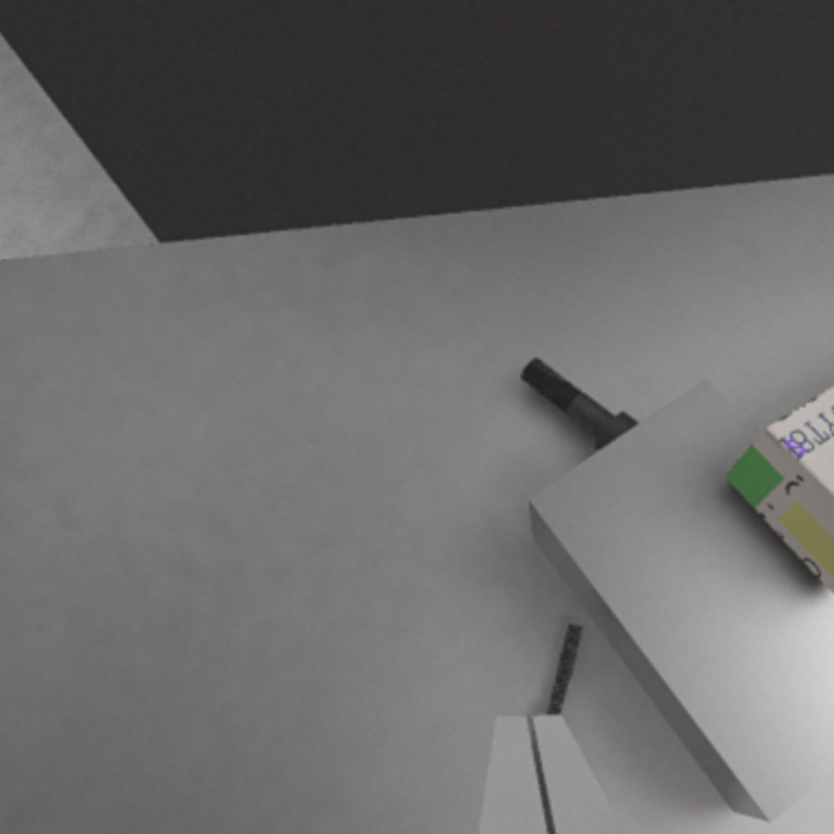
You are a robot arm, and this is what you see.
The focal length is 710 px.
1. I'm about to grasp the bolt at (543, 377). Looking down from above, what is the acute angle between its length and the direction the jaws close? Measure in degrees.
45
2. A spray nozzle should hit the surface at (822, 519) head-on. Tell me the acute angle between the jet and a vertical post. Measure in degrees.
73
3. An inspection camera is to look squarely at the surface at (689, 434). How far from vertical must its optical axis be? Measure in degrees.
0
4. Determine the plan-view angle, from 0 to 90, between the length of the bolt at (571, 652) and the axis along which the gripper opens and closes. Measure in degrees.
71
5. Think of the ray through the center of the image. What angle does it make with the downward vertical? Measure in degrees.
27
